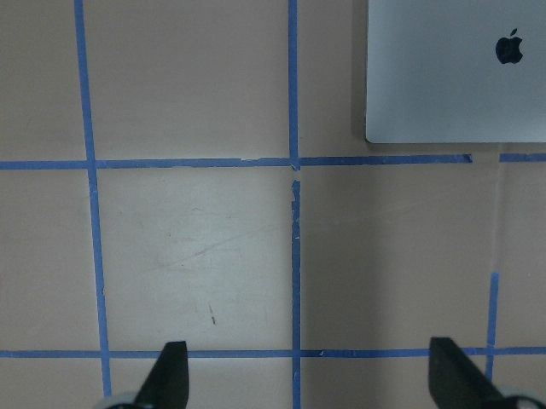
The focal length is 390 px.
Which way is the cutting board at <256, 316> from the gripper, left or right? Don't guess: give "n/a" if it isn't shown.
n/a

